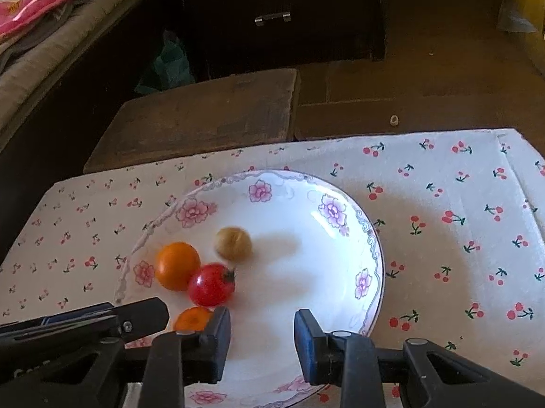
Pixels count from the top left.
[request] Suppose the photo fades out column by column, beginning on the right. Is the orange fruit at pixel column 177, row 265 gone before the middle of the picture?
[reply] no
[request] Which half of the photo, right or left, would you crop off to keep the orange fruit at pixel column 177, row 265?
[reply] right
